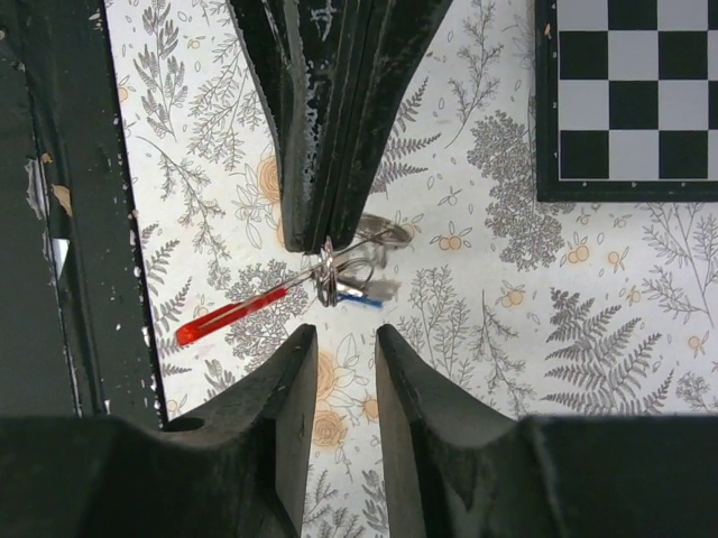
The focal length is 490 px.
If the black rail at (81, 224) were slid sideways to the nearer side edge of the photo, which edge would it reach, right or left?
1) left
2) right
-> 1) left
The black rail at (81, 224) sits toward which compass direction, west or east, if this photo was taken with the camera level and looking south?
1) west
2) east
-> 2) east
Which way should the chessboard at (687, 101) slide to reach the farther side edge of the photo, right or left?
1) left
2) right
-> 1) left
